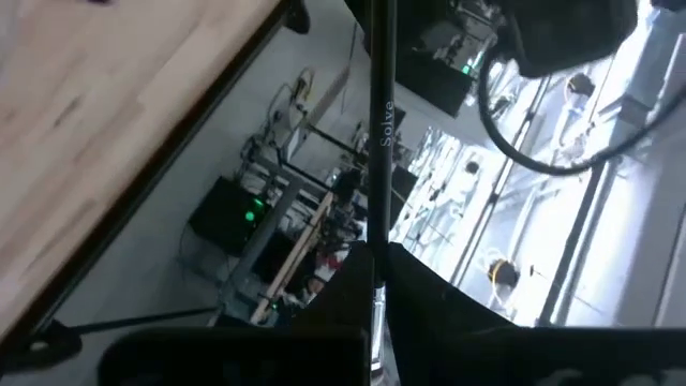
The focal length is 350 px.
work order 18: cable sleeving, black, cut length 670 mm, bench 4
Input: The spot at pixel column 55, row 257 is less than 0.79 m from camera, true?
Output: yes
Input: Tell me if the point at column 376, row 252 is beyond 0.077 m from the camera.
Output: yes
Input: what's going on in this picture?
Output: a tilted view of a bright workshop or lab, with a thin black stick with white lettering at the gripper, a wooden tabletop on the left and equipment and cables in the background.
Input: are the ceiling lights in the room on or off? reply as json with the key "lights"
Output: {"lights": "on"}
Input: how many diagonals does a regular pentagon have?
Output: a pentagon has five diagonals.
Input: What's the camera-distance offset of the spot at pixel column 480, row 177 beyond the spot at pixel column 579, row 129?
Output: ~0.63 m
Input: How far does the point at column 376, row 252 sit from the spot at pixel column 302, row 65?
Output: ~3.28 m
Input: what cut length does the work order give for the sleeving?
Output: 670 mm
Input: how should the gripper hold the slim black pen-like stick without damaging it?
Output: grip it gently around the middle of its shaft and avoid squeezing or bending it.
